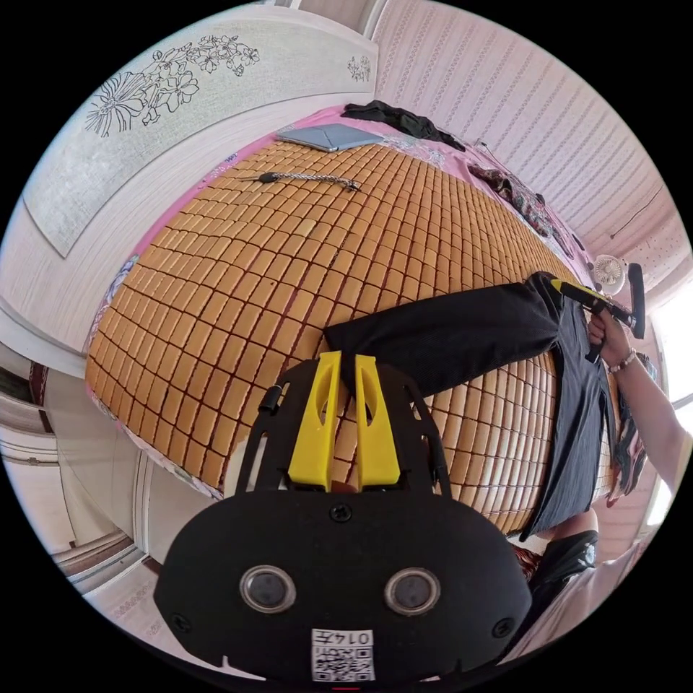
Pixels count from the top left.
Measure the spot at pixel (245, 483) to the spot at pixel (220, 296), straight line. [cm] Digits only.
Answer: 23.9
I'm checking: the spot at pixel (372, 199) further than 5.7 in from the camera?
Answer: yes
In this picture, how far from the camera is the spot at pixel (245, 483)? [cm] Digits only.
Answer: 5.6
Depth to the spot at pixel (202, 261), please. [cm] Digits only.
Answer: 23.1
